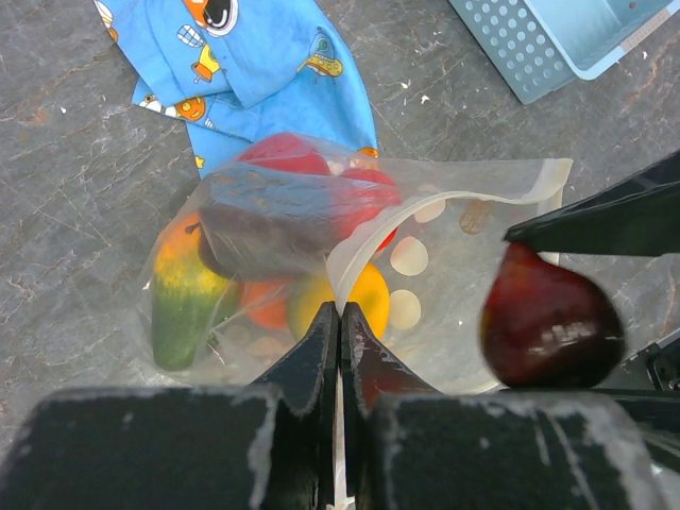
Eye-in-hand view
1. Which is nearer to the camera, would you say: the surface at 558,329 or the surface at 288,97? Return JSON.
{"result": "surface at 558,329"}
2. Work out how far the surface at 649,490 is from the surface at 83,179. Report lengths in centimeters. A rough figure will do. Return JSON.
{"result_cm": 40}
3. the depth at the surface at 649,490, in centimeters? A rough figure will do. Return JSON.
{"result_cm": 3}
